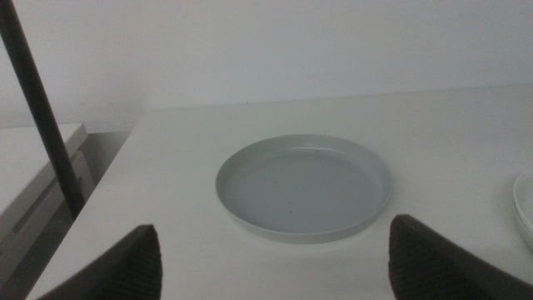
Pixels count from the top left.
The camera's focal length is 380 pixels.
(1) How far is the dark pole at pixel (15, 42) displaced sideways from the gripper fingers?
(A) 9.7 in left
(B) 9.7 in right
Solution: (A)
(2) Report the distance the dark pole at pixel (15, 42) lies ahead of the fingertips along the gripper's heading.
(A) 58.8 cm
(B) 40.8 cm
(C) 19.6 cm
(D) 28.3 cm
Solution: (D)
